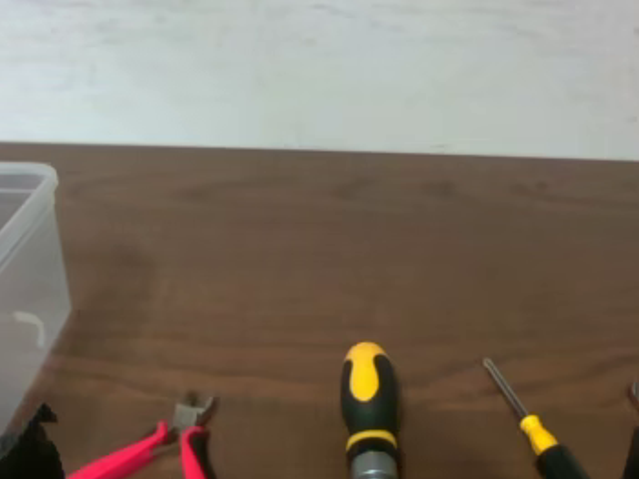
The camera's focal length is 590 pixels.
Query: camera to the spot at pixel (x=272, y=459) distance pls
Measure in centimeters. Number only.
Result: 29.5
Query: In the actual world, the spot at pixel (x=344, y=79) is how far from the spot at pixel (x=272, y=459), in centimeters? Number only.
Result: 39.7
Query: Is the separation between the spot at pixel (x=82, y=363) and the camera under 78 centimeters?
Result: yes
